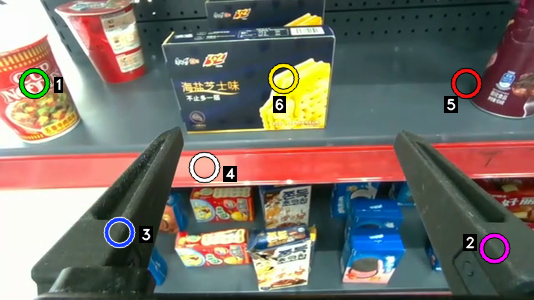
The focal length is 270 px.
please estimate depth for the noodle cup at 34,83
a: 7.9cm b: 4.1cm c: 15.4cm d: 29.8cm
d: 29.8cm
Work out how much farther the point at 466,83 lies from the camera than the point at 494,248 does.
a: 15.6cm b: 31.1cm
b: 31.1cm
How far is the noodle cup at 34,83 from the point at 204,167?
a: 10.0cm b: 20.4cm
b: 20.4cm
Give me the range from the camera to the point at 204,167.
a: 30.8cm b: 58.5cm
a: 30.8cm
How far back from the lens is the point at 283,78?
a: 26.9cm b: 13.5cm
a: 26.9cm
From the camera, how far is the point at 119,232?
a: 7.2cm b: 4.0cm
a: 7.2cm
